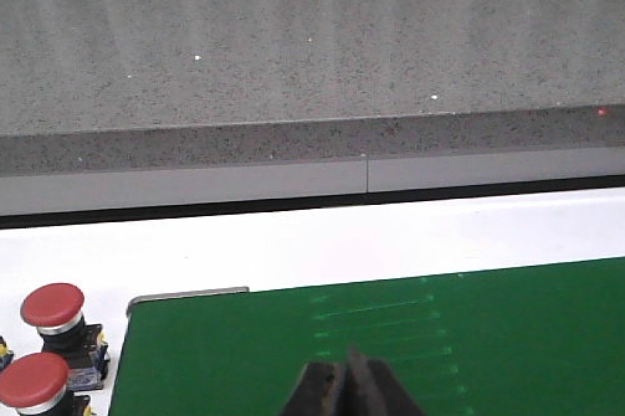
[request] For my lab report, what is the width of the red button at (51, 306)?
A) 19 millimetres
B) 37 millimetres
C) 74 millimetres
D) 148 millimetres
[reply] B
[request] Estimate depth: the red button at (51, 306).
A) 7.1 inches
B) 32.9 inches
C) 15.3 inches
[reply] C
